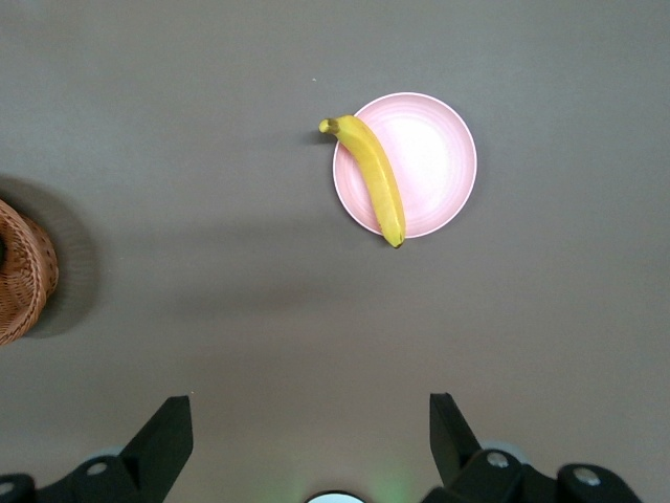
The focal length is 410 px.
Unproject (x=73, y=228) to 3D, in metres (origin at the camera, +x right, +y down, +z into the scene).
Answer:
(-0.406, -0.037, 0.618)

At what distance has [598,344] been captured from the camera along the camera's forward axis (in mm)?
622

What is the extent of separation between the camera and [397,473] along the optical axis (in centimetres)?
68.5

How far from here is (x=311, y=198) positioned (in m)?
0.595

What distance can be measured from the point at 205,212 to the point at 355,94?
276mm

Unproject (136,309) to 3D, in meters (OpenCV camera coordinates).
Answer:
(-0.320, 0.090, 0.643)

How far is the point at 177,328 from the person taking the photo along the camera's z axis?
25.46 inches

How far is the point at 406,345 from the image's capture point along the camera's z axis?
0.636m

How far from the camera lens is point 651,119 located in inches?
21.69

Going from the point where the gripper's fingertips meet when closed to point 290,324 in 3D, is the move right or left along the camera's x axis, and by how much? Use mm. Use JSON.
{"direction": "left", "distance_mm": 63}

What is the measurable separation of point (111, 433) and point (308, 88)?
0.656 m

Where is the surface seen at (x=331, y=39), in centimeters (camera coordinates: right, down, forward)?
(-0.8, -29.0, 54.7)

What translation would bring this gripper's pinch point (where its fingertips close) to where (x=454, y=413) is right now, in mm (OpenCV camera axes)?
(49, -8, -34)

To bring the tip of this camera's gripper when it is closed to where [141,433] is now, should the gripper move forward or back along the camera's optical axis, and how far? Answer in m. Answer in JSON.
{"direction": "back", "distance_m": 0.043}

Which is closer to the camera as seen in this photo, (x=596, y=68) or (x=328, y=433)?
(x=596, y=68)

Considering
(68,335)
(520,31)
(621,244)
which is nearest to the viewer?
(520,31)

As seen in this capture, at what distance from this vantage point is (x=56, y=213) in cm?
61.4

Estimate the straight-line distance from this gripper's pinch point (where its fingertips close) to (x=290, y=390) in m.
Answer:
0.527

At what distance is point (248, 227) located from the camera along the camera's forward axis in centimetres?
60.7

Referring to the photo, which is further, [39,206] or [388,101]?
[39,206]

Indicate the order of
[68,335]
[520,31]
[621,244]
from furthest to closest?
[68,335]
[621,244]
[520,31]

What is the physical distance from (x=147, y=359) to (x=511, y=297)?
588mm

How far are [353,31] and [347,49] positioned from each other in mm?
24

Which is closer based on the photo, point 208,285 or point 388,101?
point 388,101

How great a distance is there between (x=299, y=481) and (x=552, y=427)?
0.432 m

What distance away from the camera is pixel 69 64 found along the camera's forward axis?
1.858ft

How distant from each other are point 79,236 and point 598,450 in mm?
901
